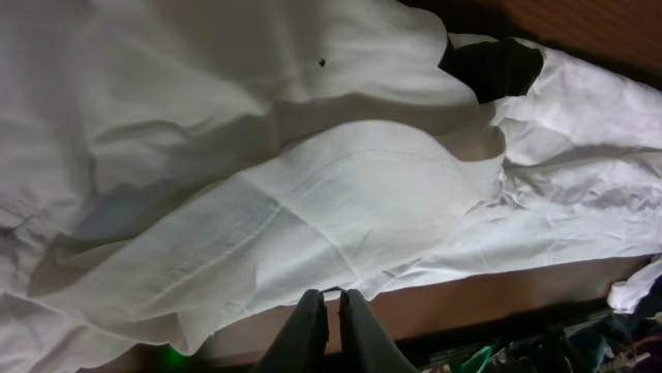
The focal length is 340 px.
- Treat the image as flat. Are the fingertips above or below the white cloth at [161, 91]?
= below
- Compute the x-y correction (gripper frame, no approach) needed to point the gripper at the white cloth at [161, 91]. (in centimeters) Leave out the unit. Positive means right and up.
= (-5, 5)
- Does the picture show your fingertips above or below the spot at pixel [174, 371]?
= above
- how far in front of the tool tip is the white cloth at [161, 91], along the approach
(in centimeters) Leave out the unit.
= 4
